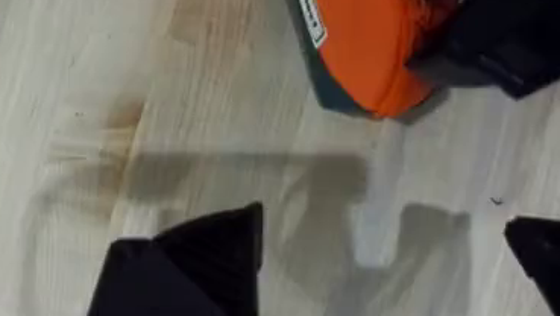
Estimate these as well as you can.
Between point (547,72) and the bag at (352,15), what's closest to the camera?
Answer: I'd say point (547,72).
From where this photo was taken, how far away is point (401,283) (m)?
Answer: Looks like 0.337 m.
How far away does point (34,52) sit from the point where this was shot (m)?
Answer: Depth: 0.321 m.
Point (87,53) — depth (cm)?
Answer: Estimated at 32.4 cm.
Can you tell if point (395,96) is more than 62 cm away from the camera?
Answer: no
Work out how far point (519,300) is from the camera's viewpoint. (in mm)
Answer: Roughly 344 mm.
